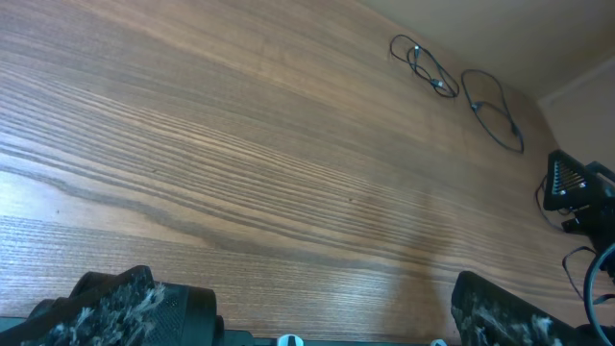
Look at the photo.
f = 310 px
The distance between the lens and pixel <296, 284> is 14.2in.
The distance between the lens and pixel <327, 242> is 15.9in.
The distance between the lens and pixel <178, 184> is 13.7in.
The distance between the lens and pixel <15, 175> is 11.1in.
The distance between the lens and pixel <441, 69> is 31.3in.
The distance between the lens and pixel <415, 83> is 27.5in.
